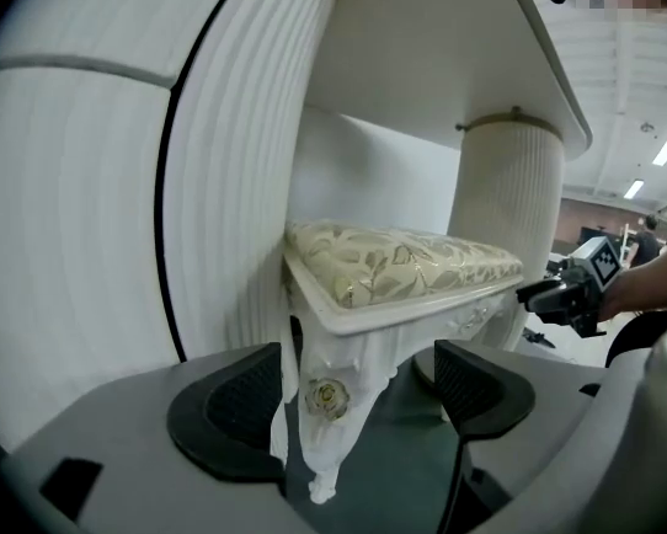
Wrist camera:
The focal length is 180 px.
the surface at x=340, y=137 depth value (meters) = 0.501
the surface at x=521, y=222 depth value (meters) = 0.259
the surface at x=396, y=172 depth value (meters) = 0.596
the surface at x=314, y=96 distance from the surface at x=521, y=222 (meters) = 0.572
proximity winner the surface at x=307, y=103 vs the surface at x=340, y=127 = surface at x=307, y=103
